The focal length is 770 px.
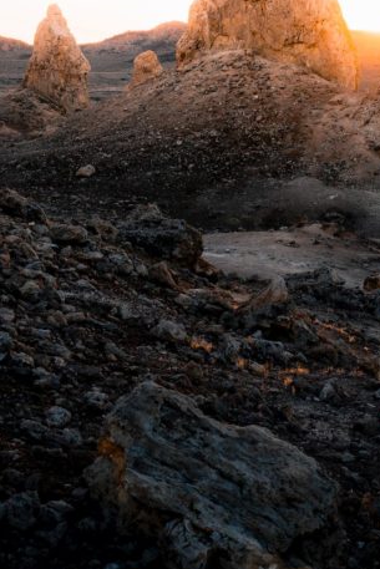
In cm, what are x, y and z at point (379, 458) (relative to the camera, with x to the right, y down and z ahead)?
(176, 162, 704)

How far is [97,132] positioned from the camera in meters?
32.7

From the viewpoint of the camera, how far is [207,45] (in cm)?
3468

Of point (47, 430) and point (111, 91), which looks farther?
point (111, 91)

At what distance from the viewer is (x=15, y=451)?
5586 mm

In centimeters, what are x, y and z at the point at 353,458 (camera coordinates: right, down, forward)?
(148, 159, 692)

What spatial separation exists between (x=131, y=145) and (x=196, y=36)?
794 cm

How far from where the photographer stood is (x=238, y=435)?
531 cm

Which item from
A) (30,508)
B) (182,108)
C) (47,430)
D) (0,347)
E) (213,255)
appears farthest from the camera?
(182,108)

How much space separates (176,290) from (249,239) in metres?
9.66

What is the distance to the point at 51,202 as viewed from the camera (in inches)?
1035

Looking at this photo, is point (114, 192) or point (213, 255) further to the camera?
point (114, 192)

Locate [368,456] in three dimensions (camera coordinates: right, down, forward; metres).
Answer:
(1.65, 1.60, 7.05)

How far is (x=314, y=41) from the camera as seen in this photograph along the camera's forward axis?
107 feet

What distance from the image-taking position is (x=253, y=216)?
2447 centimetres

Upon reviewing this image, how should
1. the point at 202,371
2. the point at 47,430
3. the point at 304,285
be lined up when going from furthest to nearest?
the point at 304,285 > the point at 202,371 > the point at 47,430

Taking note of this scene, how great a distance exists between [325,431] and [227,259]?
35.2 feet

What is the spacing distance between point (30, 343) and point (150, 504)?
324 centimetres

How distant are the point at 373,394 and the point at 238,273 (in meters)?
7.73

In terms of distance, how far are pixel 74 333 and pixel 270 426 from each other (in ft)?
7.77

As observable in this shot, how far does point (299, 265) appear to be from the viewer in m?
18.1

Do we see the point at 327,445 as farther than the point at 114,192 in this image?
No

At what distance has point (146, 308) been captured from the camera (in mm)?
10482
